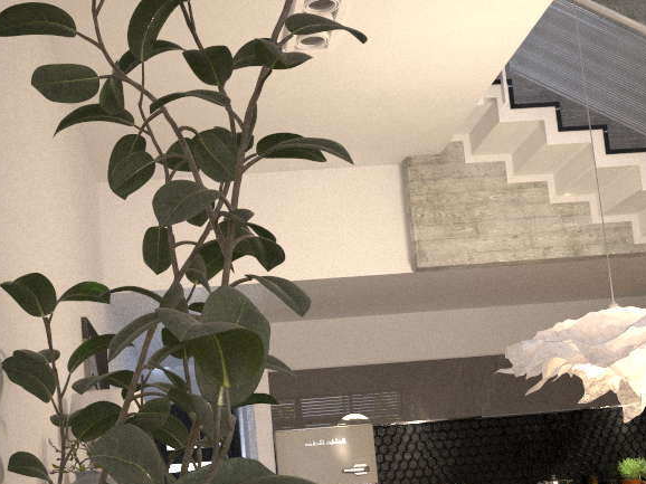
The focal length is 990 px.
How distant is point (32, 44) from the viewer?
4299 mm

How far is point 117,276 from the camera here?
277 inches

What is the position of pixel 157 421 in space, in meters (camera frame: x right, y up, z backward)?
(-0.39, -0.42, -2.30)

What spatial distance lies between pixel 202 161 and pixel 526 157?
17.3 ft

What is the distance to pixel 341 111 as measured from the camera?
6.32 m

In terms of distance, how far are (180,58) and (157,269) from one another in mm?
3072

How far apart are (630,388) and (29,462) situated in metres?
3.18

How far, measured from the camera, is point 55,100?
2.02 m

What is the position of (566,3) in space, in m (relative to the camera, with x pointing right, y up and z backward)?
(1.57, 1.53, -6.76)

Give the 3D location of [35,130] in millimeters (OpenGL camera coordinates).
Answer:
(-1196, 464, -4125)

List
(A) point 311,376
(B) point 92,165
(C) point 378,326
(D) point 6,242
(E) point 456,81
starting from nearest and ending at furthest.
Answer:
1. (D) point 6,242
2. (E) point 456,81
3. (B) point 92,165
4. (A) point 311,376
5. (C) point 378,326

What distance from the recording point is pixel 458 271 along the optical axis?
7.45 meters

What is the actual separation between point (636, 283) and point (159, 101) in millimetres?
7498

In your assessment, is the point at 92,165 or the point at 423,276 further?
the point at 423,276

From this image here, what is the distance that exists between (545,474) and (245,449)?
3.22m

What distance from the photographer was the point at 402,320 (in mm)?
9161

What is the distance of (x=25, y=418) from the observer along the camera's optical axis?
323cm

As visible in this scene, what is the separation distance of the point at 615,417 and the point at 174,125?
797 centimetres

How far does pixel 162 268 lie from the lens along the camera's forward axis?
2453 millimetres

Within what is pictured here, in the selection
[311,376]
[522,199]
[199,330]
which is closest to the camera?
[199,330]

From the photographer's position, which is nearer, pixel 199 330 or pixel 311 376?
pixel 199 330

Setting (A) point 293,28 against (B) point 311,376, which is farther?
(B) point 311,376

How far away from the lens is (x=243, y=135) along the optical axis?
1.86m
